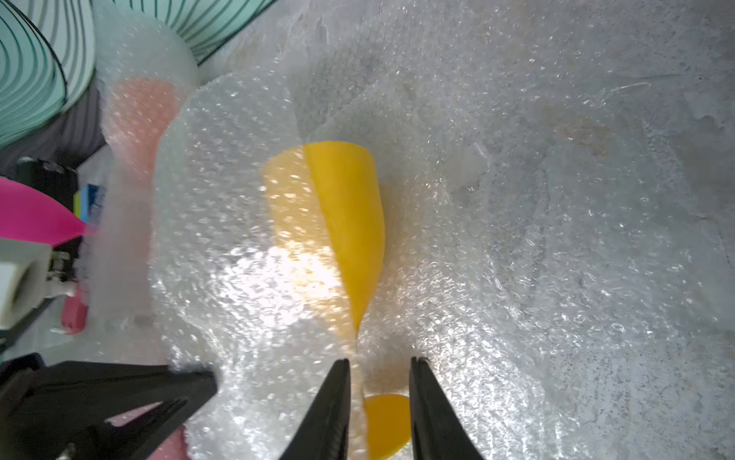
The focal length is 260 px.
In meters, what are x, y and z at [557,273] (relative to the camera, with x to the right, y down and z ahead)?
(0.123, 0.028, 0.171)

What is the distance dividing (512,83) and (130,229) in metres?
0.358

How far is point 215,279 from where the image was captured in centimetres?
14.7

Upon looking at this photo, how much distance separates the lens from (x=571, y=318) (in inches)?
6.47

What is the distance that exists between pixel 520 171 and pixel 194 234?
0.219 metres

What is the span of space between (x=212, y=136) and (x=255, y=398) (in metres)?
0.147

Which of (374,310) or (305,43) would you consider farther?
(305,43)

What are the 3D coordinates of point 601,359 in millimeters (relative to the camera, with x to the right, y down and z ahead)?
(140, 74, 156)

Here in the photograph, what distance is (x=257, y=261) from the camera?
14.2 cm

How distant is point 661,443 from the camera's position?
142mm

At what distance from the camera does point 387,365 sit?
202 millimetres

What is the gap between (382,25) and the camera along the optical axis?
0.839 ft

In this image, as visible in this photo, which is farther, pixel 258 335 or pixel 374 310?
pixel 374 310

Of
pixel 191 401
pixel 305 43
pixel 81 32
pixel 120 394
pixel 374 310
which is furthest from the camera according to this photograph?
pixel 81 32

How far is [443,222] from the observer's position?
203mm

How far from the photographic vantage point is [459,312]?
0.189m

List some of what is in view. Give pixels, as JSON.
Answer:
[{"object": "yellow glass", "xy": [345, 222]}]

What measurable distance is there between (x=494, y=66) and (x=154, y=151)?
33.6 cm
